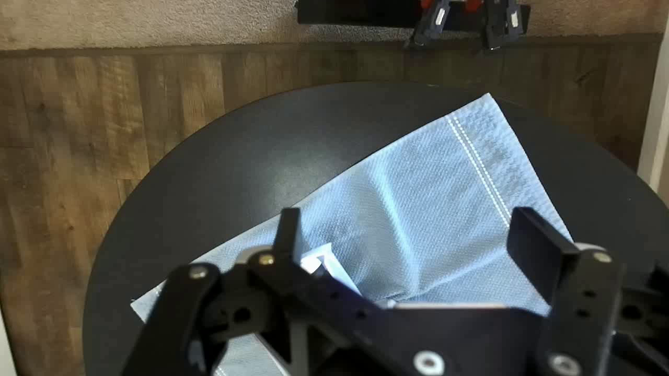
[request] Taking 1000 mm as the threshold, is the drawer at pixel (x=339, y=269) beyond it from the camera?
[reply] No.
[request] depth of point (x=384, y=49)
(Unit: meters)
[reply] 1.226 m.
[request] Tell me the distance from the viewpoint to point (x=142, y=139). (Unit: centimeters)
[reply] 138.3 cm.
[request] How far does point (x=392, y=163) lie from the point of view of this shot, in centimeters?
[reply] 54.3 cm.
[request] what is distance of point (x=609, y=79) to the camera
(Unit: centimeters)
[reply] 117.4 cm.
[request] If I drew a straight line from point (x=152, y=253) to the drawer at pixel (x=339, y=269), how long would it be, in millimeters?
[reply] 308 mm.
